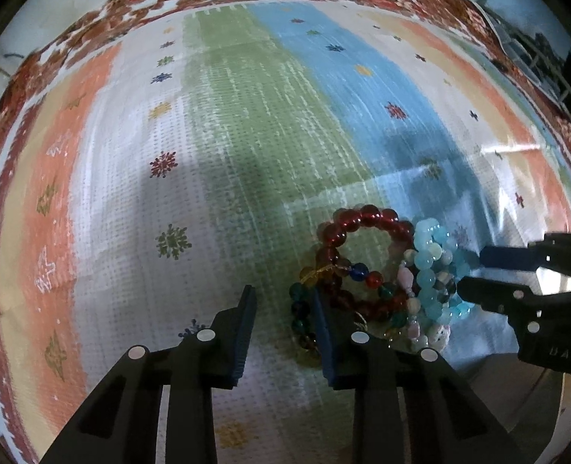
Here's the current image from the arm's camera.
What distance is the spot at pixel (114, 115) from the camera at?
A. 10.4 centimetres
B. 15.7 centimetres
B
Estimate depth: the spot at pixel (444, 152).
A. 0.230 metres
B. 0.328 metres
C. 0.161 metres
C
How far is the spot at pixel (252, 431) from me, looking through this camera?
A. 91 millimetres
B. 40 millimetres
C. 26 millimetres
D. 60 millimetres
A
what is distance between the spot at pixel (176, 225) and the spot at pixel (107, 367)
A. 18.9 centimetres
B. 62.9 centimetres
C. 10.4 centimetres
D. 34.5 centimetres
C
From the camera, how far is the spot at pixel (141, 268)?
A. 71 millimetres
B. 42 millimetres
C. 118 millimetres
C
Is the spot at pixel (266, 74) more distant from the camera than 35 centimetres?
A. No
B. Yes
A
